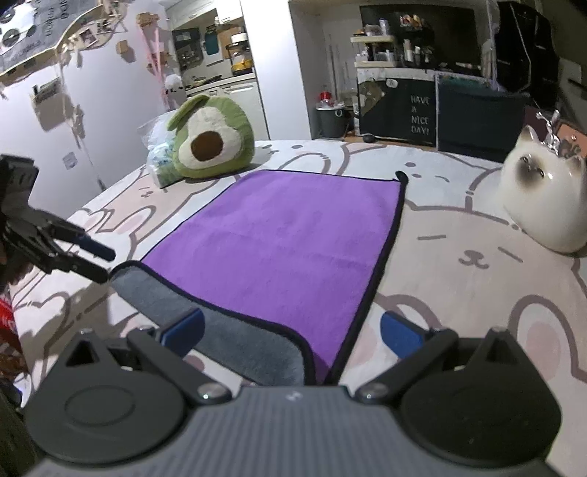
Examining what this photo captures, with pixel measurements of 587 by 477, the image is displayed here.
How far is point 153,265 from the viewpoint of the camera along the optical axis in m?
0.318

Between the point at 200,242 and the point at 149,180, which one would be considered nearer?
the point at 200,242

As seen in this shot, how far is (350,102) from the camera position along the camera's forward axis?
2073mm

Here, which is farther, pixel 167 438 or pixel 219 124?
pixel 219 124

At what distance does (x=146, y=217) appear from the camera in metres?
0.452

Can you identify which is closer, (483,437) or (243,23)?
(483,437)

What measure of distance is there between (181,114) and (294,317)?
477 millimetres

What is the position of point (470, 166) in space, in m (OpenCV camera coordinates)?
(0.327, -0.152, 0.408)

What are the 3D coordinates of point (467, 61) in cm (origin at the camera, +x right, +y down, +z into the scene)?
(134.1, -145.0, 139.6)

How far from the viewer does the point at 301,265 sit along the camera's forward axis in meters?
0.280

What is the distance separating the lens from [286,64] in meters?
1.800

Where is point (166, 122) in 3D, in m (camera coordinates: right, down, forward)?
(-0.288, -0.288, 0.525)

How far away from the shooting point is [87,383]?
0.156ft

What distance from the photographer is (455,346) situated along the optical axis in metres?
0.076

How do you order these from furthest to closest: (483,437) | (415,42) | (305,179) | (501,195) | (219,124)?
(415,42) > (219,124) > (305,179) > (501,195) > (483,437)

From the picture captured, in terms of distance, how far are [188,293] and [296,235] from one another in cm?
14.0

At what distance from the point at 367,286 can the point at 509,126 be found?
1056 mm

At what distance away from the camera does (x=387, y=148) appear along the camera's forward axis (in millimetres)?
508

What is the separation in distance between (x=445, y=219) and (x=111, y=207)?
66.8 centimetres

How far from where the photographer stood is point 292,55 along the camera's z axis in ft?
5.659

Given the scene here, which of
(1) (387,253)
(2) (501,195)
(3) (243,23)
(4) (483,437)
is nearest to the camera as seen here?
(4) (483,437)

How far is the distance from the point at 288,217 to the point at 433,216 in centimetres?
18.8

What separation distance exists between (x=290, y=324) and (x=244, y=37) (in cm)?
253.4
